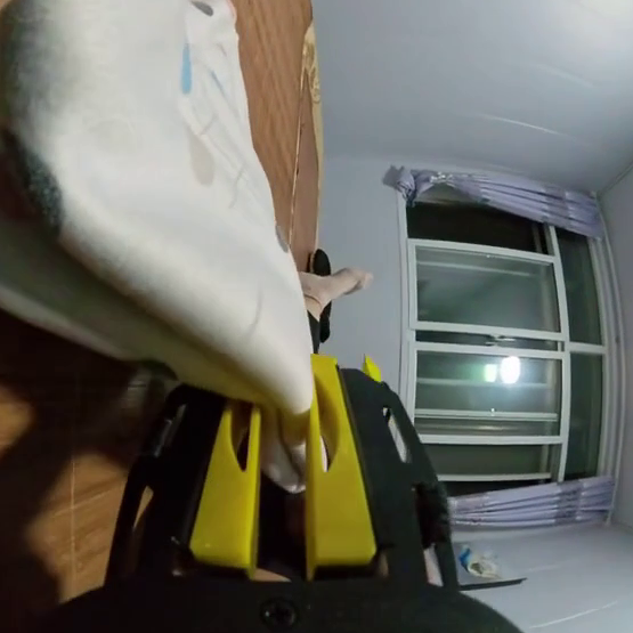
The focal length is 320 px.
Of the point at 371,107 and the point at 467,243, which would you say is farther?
the point at 467,243

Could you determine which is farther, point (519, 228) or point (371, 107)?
point (519, 228)

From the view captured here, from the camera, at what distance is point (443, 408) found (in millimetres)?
2808

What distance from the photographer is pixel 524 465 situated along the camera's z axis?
104.61 inches

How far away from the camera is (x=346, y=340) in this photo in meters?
2.86

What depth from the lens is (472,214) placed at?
10.584 feet

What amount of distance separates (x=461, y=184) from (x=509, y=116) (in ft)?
2.77

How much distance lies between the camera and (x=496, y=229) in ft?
10.42

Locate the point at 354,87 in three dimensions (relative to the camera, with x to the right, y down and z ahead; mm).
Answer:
(358, -1914, 2359)

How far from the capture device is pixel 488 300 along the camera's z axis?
119.07 inches

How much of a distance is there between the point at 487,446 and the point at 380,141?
309.8cm

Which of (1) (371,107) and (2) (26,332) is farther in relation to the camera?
(1) (371,107)

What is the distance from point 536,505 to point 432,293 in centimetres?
231.2

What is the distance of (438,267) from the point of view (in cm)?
312.3

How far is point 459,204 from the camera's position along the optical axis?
3.25 meters

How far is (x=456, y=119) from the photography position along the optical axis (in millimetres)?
2526

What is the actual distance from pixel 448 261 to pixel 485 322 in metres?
0.69

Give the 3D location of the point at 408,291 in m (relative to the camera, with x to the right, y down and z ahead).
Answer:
(0.856, -0.244, 2.955)

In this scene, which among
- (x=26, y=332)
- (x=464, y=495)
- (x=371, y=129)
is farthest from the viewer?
(x=371, y=129)

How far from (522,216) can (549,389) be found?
176.5 centimetres

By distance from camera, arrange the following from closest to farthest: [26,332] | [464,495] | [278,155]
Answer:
[26,332] → [278,155] → [464,495]

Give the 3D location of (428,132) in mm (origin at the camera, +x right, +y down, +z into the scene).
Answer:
(1084, -1753, 2766)

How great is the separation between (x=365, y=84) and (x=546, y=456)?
149.95 inches
